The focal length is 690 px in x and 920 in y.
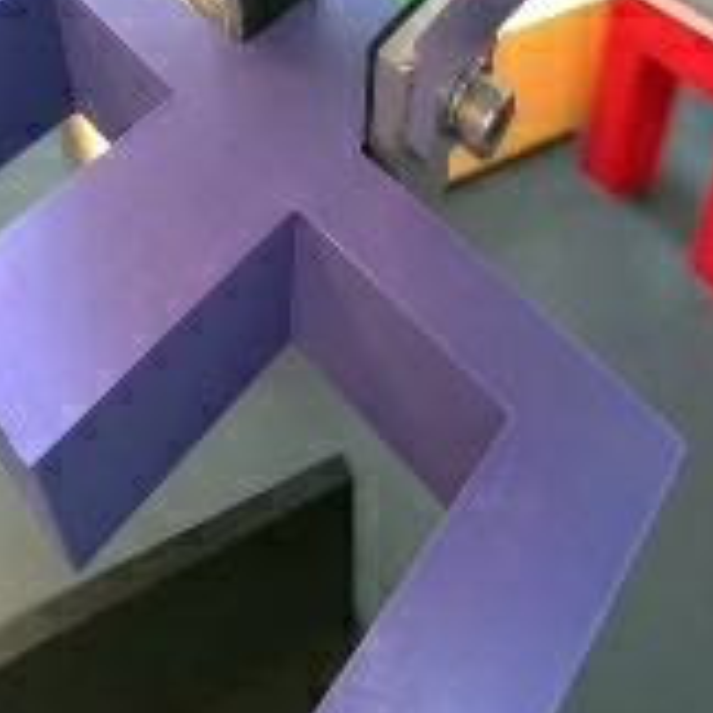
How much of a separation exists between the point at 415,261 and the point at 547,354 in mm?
24

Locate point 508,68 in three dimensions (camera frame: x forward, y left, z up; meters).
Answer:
(0.297, -0.065, 0.094)

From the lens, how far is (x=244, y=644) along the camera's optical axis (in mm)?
175

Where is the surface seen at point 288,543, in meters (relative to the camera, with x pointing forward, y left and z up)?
(0.164, 0.016, -0.033)

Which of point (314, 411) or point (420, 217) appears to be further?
point (314, 411)

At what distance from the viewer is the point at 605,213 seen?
0.306m

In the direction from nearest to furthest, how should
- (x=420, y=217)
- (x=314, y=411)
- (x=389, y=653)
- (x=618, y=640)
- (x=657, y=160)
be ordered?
(x=389, y=653) → (x=420, y=217) → (x=618, y=640) → (x=314, y=411) → (x=657, y=160)

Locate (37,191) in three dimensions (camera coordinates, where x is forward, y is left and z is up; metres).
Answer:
(0.314, 0.153, 0.059)

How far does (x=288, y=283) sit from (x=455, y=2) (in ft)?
0.158

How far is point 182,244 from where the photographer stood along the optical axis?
0.114 metres

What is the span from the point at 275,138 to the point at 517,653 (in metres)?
0.077

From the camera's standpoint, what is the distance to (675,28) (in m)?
0.263

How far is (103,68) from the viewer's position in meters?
0.147

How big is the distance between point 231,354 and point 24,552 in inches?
4.90

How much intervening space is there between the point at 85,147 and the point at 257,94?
0.196m

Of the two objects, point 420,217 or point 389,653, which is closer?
point 389,653

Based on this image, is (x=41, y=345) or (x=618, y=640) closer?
(x=41, y=345)

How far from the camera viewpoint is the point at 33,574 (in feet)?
0.667

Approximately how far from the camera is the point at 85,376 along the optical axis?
0.101 meters

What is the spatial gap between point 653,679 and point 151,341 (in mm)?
155

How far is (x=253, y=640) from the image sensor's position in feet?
0.579

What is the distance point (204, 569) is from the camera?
0.154 meters

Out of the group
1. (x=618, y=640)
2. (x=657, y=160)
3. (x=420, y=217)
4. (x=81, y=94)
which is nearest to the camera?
(x=420, y=217)
